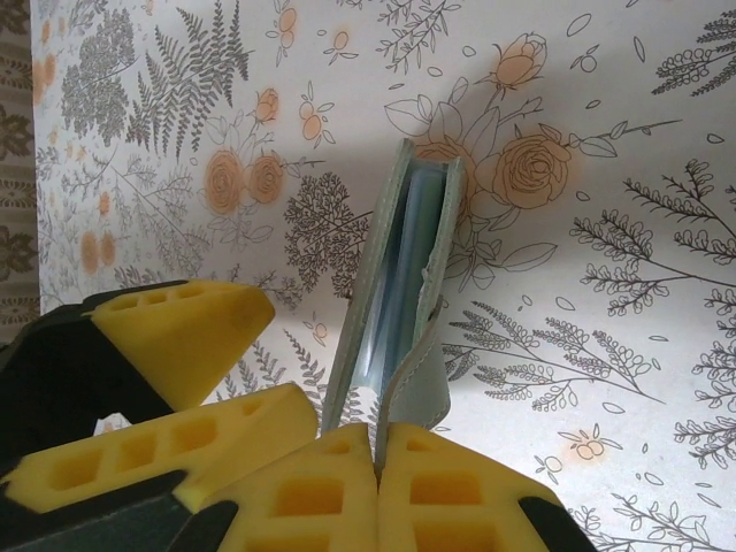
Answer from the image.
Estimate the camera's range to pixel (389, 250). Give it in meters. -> 0.122 m
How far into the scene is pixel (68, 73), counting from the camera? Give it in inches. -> 16.5 in
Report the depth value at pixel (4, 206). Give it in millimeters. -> 527 mm
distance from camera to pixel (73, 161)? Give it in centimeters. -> 42.1 cm
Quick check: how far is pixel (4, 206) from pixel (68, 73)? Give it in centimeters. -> 21.4 cm
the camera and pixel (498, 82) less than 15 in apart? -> yes
